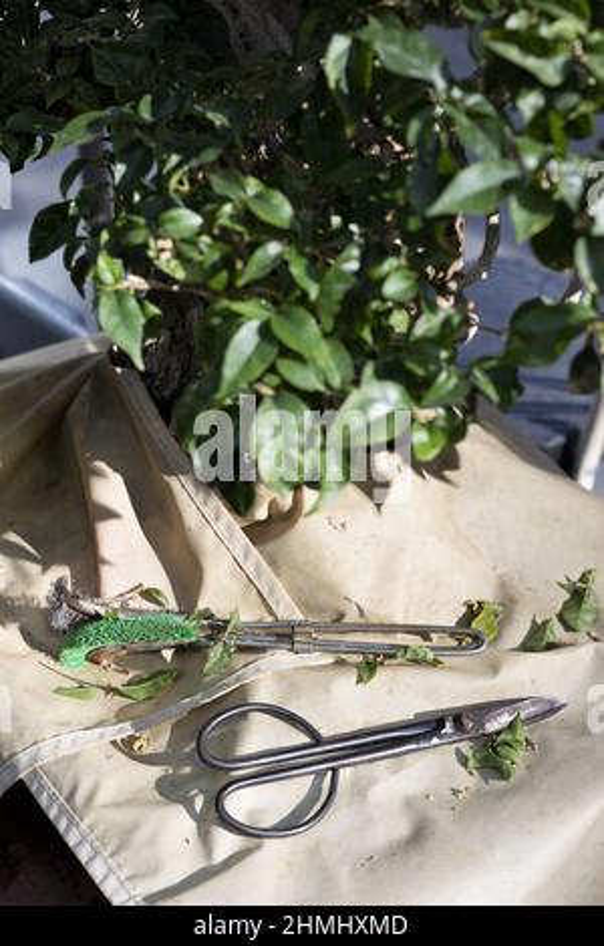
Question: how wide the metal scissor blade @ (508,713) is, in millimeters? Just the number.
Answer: 11

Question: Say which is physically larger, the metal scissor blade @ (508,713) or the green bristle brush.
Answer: green bristle brush

